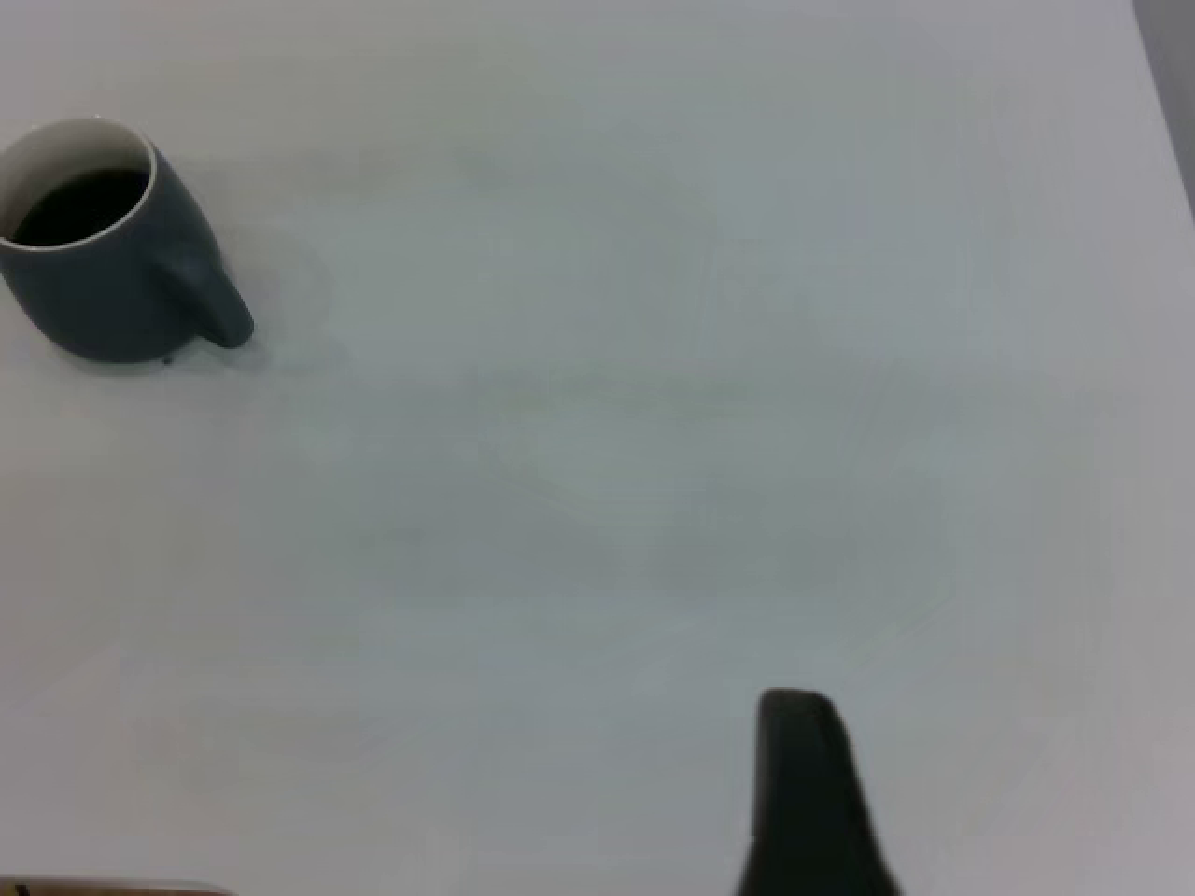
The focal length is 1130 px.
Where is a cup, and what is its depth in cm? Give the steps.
Pixel: (103, 271)
Edge pixels: (48, 126), (156, 360)
Size in the image = sqrt((156 - 48)^2 + (360 - 126)^2) = 258 px
Physical size ≈ 11.3 cm
Distance from the camera = focal length * physical size / size in the image = 1130 * 11.3 / 258 = 49.5 cm
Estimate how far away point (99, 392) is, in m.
0.530
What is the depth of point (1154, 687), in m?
0.471
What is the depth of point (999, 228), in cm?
58.3
